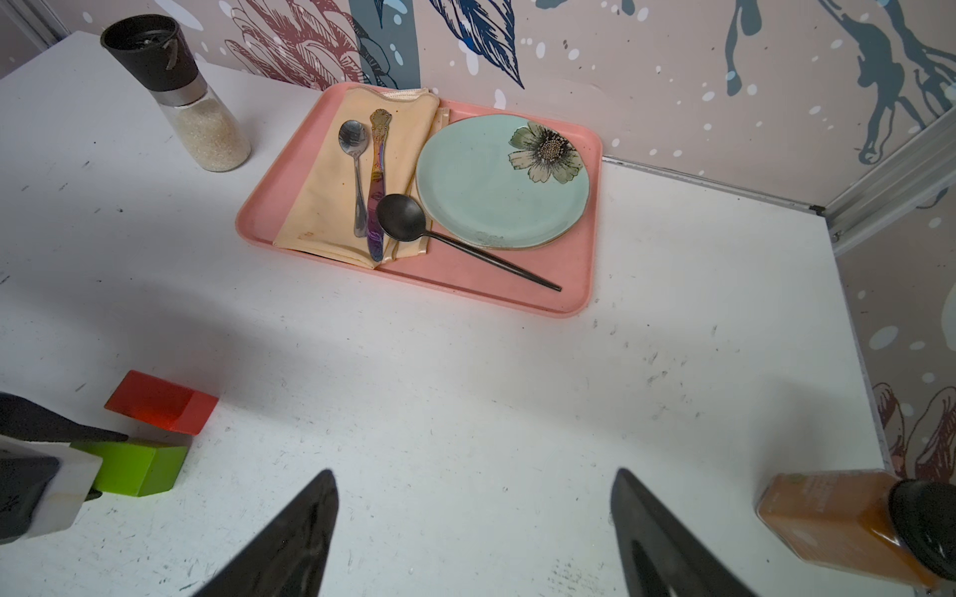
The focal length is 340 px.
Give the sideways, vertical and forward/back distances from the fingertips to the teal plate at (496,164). 0.021 m to the right / 0.038 m up / 0.371 m forward
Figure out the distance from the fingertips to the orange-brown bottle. 0.254 m
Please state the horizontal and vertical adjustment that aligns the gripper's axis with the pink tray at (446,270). 0.034 m to the left / 0.047 m down
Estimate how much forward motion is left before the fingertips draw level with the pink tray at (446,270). 0.262 m
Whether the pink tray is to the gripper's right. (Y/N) N
